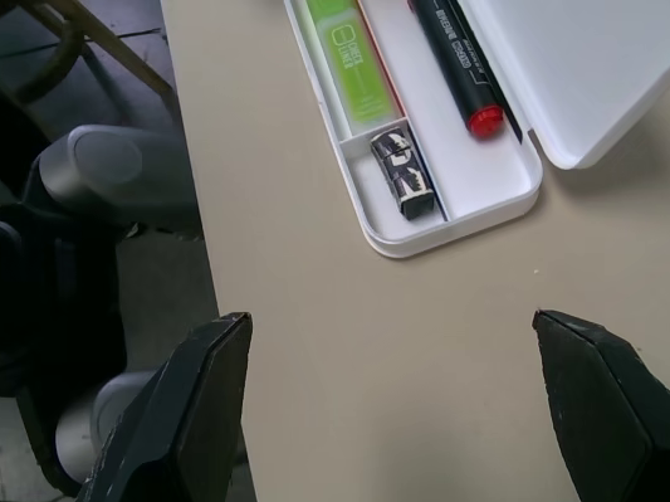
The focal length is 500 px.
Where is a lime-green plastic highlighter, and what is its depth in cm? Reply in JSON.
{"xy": [365, 91], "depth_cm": 25.0}
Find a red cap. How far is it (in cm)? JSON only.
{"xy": [487, 120], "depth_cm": 23.3}
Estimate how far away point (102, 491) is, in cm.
7.0
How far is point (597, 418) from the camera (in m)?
0.093
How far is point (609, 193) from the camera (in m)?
0.227
